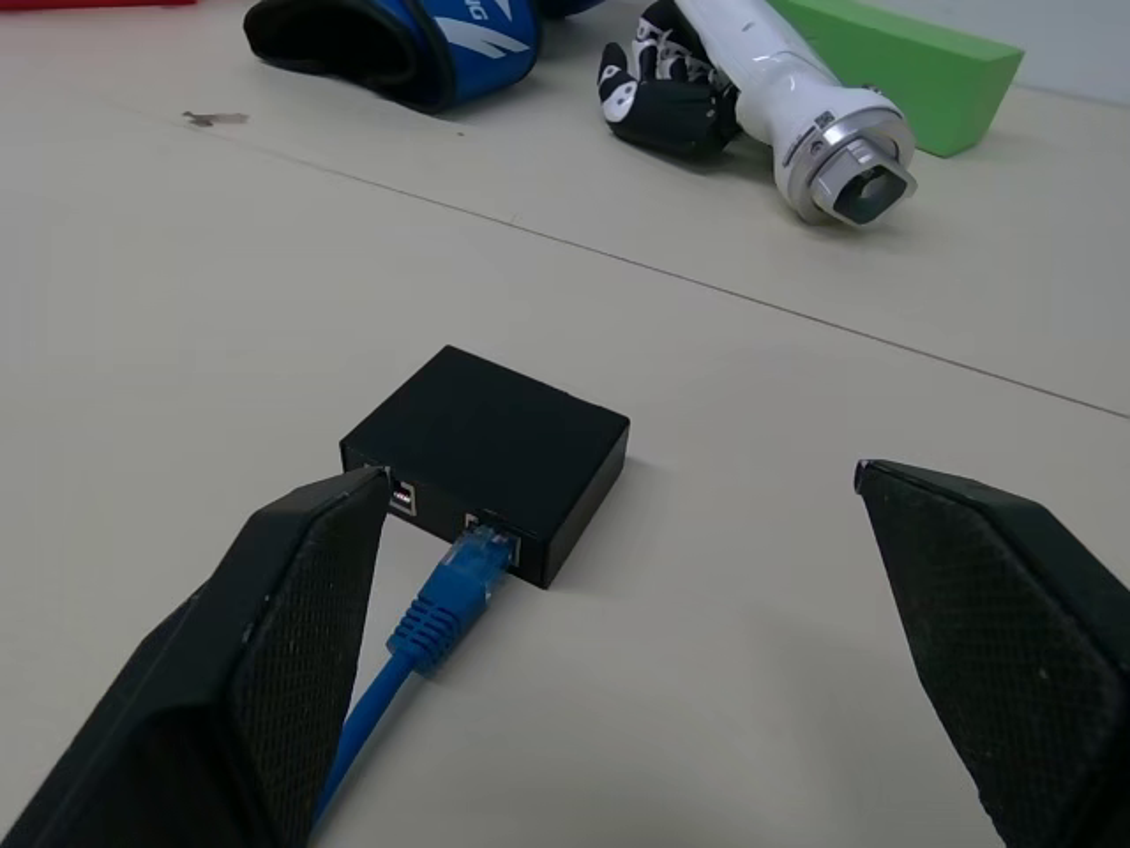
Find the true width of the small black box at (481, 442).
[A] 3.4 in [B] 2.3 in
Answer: B
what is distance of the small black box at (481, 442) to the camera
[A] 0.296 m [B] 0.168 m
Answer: B
